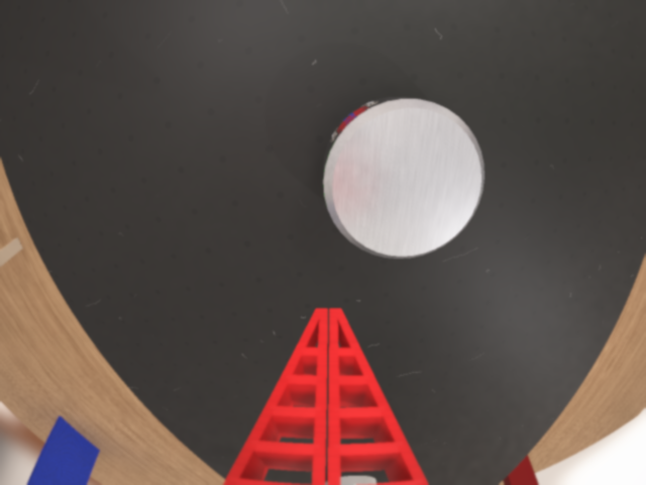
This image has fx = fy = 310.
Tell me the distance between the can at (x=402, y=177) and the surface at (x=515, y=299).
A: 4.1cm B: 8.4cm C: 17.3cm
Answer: C
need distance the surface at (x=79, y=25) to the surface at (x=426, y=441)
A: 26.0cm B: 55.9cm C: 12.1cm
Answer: B
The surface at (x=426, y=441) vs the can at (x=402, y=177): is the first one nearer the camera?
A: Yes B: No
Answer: B
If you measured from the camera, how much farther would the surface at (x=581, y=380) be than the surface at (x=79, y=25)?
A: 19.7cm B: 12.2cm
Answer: A
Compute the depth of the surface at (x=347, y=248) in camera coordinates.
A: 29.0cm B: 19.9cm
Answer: B
